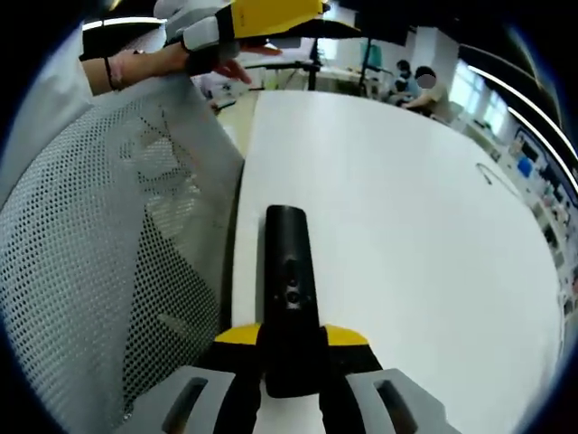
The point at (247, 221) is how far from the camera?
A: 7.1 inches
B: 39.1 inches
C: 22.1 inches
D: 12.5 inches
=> A: 7.1 inches
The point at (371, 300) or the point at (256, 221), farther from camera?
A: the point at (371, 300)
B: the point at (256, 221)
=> B: the point at (256, 221)
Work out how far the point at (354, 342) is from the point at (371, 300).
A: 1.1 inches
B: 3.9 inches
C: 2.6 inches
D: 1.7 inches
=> C: 2.6 inches
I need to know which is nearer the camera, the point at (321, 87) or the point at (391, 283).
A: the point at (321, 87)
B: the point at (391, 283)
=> B: the point at (391, 283)
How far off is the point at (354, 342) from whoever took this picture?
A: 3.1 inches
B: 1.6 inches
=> A: 3.1 inches
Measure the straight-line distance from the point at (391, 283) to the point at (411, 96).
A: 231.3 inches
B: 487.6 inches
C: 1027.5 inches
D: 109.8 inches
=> D: 109.8 inches
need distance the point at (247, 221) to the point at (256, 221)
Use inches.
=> 0.3 inches
